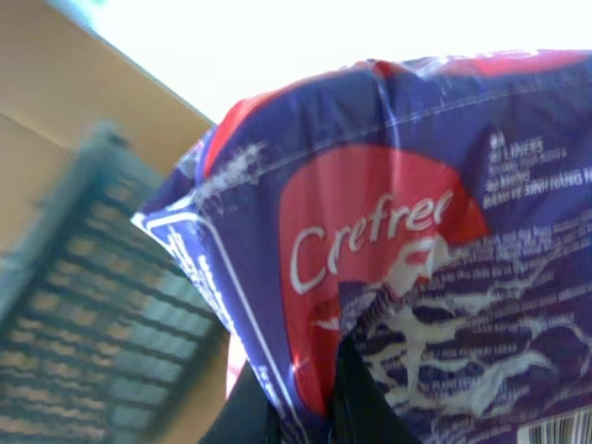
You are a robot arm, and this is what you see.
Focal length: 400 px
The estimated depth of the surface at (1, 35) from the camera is 74.1 cm.
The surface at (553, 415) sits 10.2 cm from the camera.
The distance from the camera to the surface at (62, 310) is 43.7 cm.
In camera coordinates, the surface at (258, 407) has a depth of 6.3 cm.
